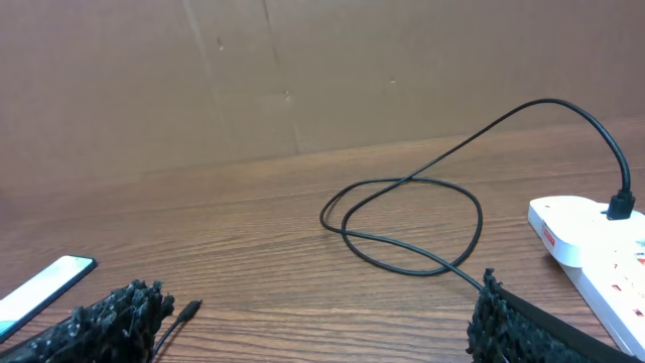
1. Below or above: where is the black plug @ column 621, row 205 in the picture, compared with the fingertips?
above
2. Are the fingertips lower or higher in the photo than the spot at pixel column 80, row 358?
higher
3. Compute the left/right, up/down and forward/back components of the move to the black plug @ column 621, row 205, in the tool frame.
24.7 centimetres right, 5.9 centimetres down and 16.5 centimetres forward
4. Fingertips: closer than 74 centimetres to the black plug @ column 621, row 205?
yes
